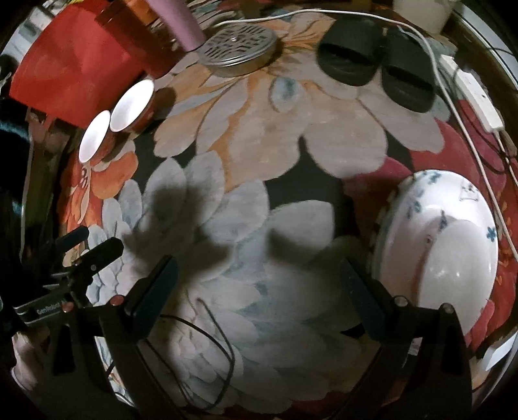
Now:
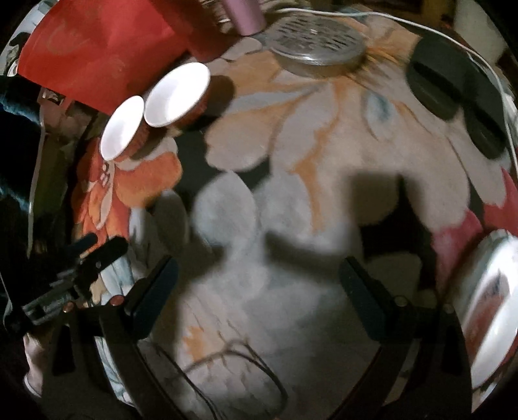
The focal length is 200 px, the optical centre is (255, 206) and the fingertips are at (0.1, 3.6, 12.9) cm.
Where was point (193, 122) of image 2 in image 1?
[146, 126]
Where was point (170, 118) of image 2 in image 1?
[128, 124]
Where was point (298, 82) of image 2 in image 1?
[221, 83]
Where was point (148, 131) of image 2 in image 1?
[114, 138]
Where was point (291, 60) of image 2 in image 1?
[213, 66]
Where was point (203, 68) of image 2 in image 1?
[149, 84]
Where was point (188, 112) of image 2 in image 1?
[140, 118]
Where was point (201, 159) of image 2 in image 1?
[151, 152]
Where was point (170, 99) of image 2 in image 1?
[129, 110]
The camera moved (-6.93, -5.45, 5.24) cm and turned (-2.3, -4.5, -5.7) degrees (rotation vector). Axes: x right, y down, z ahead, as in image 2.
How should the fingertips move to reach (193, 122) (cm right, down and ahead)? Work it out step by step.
Match in image 1: (146, 126)
Lens distortion: too large to triangulate
Depth by eye: about 25.5 cm
Right of the camera: about -8.7 cm
Down from the camera: about -11.9 cm
Offset = (right, down, depth) - fingertips = (-8.7, -11.9, 25.5) - (0.1, 3.6, 12.9) = (-8.8, -15.5, 12.6) cm
Between the fingers? no
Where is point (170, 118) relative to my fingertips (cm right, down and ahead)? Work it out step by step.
Match in image 1: (128, 124)
Lens distortion: too large to triangulate
Depth by eye: about 25.5 cm
Right of the camera: about -12.6 cm
Down from the camera: about -13.0 cm
Offset = (right, down, depth) - fingertips = (-12.6, -13.0, 25.5) - (0.1, 3.6, 12.9) = (-12.7, -16.6, 12.6) cm
Between the fingers? no
